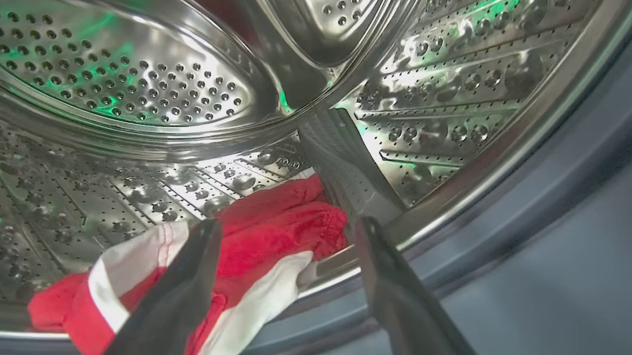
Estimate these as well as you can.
From pixel 289,104, how far is pixel 72,117, in metres? Roughly is fine. Number only.
=> 0.25
How far is pixel 9,69 from me, looking through this camera, in metres? Roughly is fine. Number only.
=> 0.32
Is it more than 0.7 m from the camera to pixel 300,111? Yes or no?
=> no
If you measured straight from pixel 176,160 to pixel 52,101 with a ruler, what would you get, in metres? Roughly is fine. Number only.
=> 0.15
Depth estimate for pixel 176,160, please. Use metres. Roughly is fine. Number only.
=> 0.39
Please report the distance between the lens and pixel 289,104. Use metres. Roughly is fine. Number only.
=> 0.41
How far from the camera would you say pixel 72,117 is, in metres? Roughly is fine. Number only.
=> 0.36
